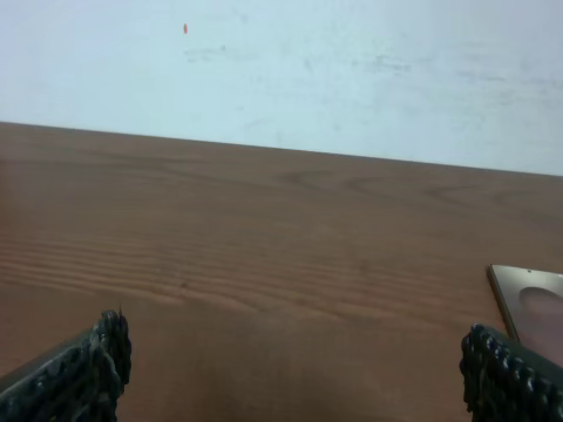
The spot at [269, 315] has a depth from the camera of 320 mm.
From the viewpoint of this photo, the spot at [18, 184] is 484 mm away.
Along the camera's viewing axis, the spot at [450, 142] is 582 mm out.
Relative to the camera, the spot at [188, 171] sits at a depth of 536 mm.
Seen from the camera, the spot at [136, 186] lies at a depth of 494 mm.
